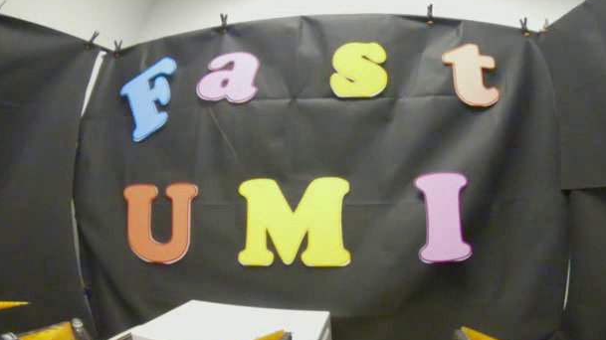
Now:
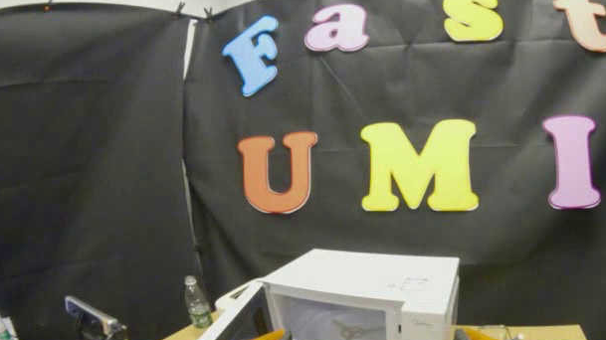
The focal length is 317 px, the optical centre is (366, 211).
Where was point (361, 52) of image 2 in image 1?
[247, 104]
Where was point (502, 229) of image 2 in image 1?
[373, 283]
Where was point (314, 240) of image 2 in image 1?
[193, 290]
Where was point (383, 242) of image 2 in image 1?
[258, 295]
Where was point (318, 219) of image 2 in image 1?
[197, 270]
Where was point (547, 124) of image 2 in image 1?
[419, 182]
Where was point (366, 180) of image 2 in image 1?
[243, 235]
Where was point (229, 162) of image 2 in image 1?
[115, 208]
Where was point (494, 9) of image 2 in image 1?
[381, 64]
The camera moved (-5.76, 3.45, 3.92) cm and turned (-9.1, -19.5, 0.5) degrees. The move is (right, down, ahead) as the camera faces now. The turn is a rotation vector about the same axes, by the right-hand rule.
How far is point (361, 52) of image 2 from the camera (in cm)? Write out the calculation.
Match in image 1: (247, 104)
Lens distortion: too large to triangulate
Depth by eye ~ 93.8 cm
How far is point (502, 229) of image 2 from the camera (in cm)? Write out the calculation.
Match in image 1: (373, 283)
Lens distortion: too large to triangulate
Depth by eye ~ 86.1 cm
